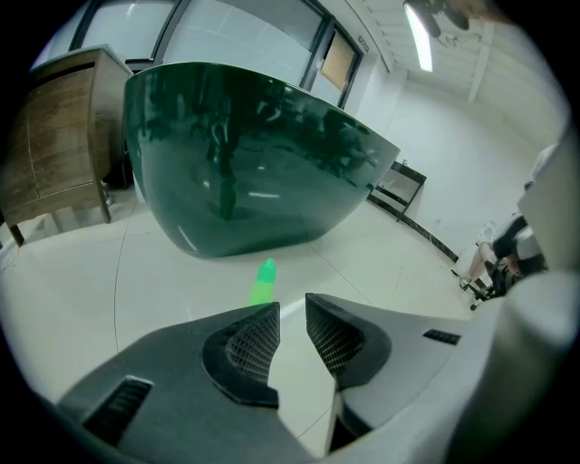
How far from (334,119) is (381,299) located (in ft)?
2.26

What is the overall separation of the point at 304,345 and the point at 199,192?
1.479 ft

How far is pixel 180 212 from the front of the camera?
277mm

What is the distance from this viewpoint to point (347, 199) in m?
0.54

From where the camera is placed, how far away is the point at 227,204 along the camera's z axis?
0.30m

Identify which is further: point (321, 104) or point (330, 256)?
point (330, 256)

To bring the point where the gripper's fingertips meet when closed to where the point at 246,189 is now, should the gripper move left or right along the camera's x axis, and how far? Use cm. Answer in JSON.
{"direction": "left", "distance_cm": 11.0}

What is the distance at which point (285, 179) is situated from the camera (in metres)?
0.32

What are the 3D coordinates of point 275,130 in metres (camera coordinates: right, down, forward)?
(-0.029, -0.189, 0.226)

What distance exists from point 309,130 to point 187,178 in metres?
0.27

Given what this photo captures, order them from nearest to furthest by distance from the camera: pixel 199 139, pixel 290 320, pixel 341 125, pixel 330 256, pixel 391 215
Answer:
pixel 199 139, pixel 341 125, pixel 290 320, pixel 330 256, pixel 391 215

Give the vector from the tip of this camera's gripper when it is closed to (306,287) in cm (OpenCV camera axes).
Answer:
(4.7, 15.0, 35.4)

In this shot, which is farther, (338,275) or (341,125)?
(338,275)

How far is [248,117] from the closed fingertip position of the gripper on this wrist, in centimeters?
27.0

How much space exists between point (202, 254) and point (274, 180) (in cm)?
33.6

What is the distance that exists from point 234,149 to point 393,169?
7.760ft

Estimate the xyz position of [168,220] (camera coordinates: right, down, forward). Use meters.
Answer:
(-0.332, -0.027, 0.297)

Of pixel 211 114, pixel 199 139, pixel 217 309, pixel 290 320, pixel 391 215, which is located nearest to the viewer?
pixel 211 114

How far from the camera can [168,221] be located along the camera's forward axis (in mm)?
298

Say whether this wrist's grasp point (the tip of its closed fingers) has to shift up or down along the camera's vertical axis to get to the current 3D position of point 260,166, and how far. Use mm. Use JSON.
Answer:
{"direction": "up", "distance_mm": 188}

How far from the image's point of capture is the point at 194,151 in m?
0.19

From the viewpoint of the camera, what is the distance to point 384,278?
0.64m

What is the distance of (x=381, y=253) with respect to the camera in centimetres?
86.8

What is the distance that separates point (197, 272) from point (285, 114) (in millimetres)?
476

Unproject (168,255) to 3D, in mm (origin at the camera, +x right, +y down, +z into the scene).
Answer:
(-417, 84, 370)

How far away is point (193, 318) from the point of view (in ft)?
0.87

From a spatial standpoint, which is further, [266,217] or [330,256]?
[330,256]
